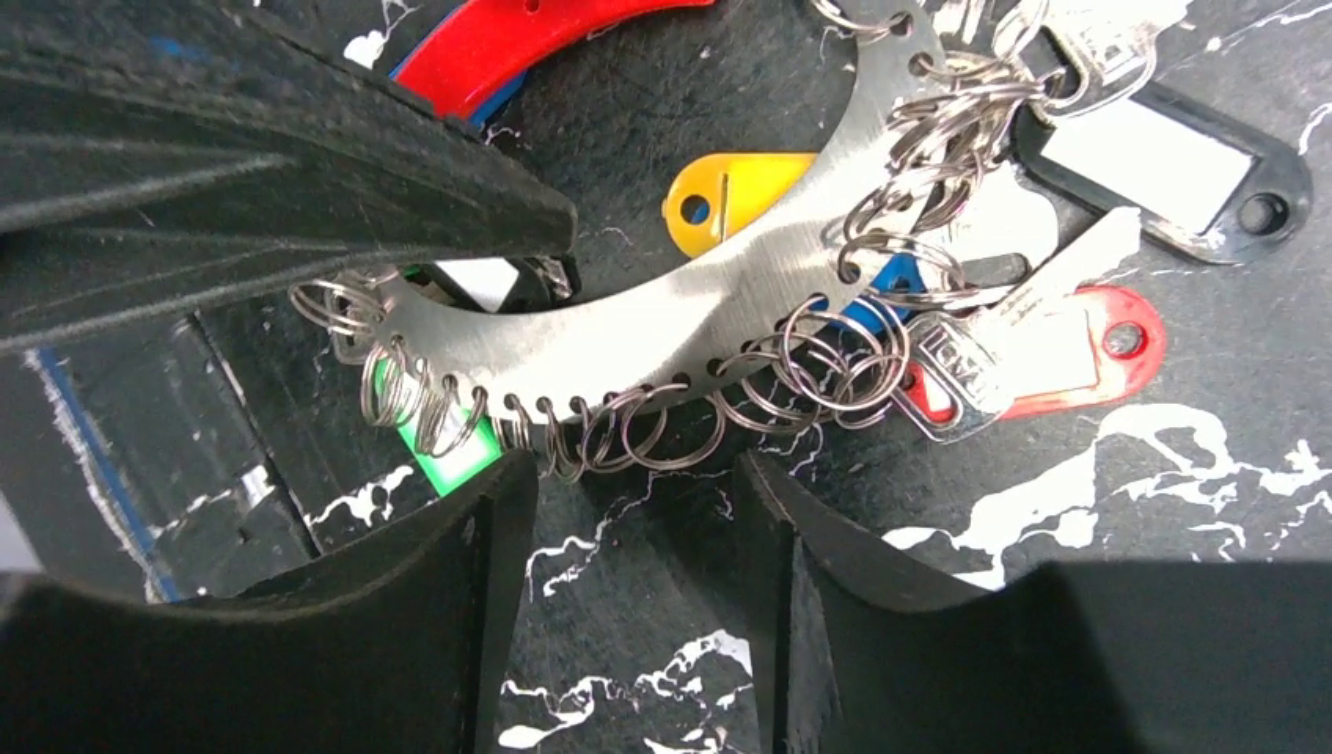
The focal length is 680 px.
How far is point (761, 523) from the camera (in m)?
0.115
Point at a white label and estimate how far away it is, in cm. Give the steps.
Location: (1122, 145)
Edges: (1069, 119), (1227, 197)
Apparent size = sqrt((1227 - 1069)^2 + (197 - 119)^2) = 176 px
Physical size: about 2.9 cm
Distance = focal length * physical size / apparent size = 680 * 2.9 / 176 = 11.2 cm
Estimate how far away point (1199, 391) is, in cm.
12.3
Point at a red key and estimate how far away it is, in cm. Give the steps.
Location: (1070, 373)
Edges: (1069, 299), (1090, 404)
Apparent size = sqrt((1090 - 1069)^2 + (404 - 299)^2) = 107 px
Physical size: about 2.0 cm
Distance = focal length * physical size / apparent size = 680 * 2.0 / 107 = 12.7 cm
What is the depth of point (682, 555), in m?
0.163
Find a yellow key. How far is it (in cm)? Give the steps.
Location: (728, 187)
Edges: (667, 228), (778, 154)
Apparent size = sqrt((778 - 667)^2 + (228 - 154)^2) = 133 px
Physical size: about 2.6 cm
Distance = focal length * physical size / apparent size = 680 * 2.6 / 133 = 13.3 cm
